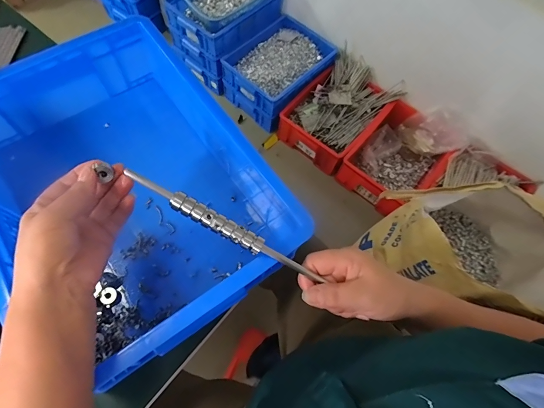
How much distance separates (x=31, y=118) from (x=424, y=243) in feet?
2.469

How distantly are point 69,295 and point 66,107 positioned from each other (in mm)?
358

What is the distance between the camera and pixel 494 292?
66.2 centimetres

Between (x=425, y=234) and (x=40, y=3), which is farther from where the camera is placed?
(x=40, y=3)

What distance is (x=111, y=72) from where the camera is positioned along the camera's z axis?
0.491 m

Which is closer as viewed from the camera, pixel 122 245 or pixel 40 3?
pixel 122 245

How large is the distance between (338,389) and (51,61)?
518 mm

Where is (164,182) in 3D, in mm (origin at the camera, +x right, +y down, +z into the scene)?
(-162, -32, 483)

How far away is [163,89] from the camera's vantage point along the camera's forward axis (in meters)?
0.522

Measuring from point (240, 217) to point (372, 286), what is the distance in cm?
20.2

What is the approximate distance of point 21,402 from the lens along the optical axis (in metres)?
0.215

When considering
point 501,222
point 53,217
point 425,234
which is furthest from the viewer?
point 501,222

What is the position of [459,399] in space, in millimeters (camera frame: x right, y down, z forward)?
(109, 115, 199)

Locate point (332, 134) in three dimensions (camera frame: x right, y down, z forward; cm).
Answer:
(24.0, -27.7, 133.1)

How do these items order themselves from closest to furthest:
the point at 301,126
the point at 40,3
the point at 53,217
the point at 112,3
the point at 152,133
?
the point at 53,217, the point at 152,133, the point at 301,126, the point at 112,3, the point at 40,3

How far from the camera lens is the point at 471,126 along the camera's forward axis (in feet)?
4.368

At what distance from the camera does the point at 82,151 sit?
487 millimetres

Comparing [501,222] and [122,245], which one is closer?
[122,245]

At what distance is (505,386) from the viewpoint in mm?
196

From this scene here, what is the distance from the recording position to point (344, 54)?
150.1 cm

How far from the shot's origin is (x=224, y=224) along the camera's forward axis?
0.318m

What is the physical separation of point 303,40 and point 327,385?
5.031ft

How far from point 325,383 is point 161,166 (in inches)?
14.28
